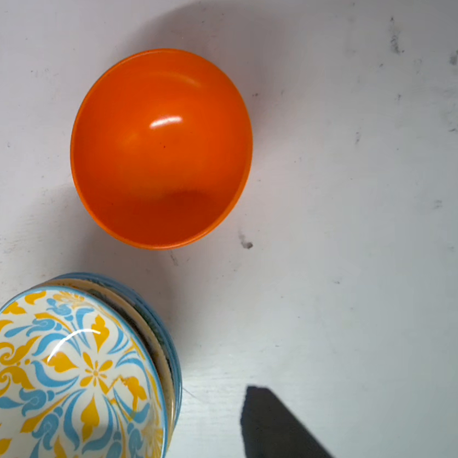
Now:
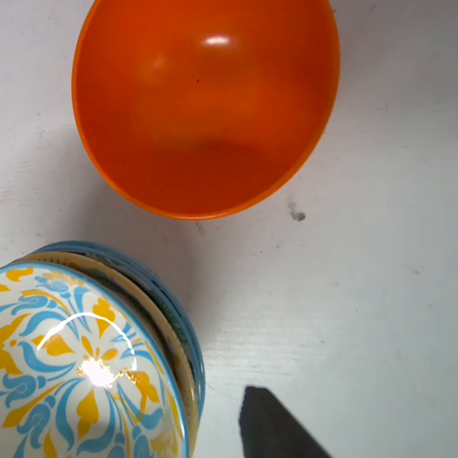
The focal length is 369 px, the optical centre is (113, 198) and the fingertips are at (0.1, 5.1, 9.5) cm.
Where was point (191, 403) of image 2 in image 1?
[169, 391]
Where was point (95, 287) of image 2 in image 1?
[94, 302]
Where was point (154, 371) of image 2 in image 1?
[142, 374]
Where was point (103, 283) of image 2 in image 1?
[100, 299]
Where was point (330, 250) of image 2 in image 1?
[273, 270]
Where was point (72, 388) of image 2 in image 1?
[76, 399]
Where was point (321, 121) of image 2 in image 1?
[245, 170]
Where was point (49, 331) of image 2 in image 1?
[55, 350]
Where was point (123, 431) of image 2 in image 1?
[120, 430]
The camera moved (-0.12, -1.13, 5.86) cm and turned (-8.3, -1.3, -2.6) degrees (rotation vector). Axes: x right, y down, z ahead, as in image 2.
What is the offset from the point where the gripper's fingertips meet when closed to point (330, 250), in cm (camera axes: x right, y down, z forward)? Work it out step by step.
Match in image 1: (273, 270)
Lens distortion: small
Corrected for the turn = (273, 270) rotated by (8.3, 1.3, 2.6) degrees = (278, 223)
Parallax in x = 278 − 330 = -52 px
Pixels from centre = 278 − 113 = 165 px
Depth = (focal length × move right − pixels from centre × move ahead) ÷ parallax = (369 × (-0.12) − 165 × 5.86) ÷ (-52) = (-44.28 − 966.9) ÷ (-52) = -1011.18 ÷ (-52) = 19.4 cm
Right of the camera = (x − centre x) × depth ÷ focal length = (330 − 113) × 19.4 ÷ 369 = 11.4 cm
Down from the camera = (y − centre y) × depth ÷ focal length = (250 − 198) × 19.4 ÷ 369 = 2.7 cm
Offset = (right, down, depth) − fingertips = (11.4, 2.7, 19.4) − (0.1, 5.1, 9.5) = (11.3, -2.4, 9.9) cm
Is that point where the fingertips would close? no
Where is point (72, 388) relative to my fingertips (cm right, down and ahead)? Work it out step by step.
Match in image 1: (76, 399)
Lens distortion: small
Corrected for the turn = (76, 399) rotated by (8.3, 1.3, 2.6) degrees = (79, 332)
Parallax in y = 332 − 388 = -56 px
Pixels from centre = 332 − 198 = 134 px
Depth = (focal length × move down − pixels from centre × move ahead) ÷ parallax = (369 × (-1.13) − 134 × 5.86) ÷ (-56) = (-416.97 − 785.24) ÷ (-56) = -1202.21 ÷ (-56) = 21.5 cm
Right of the camera ≈ -2.4 cm
Down from the camera ≈ 10.3 cm
Offset = (right, down, depth) − fingertips = (-2.4, 10.3, 21.5) − (0.1, 5.1, 9.5) = (-2.5, 5.2, 12.0) cm
Is that point where the fingertips would close? no
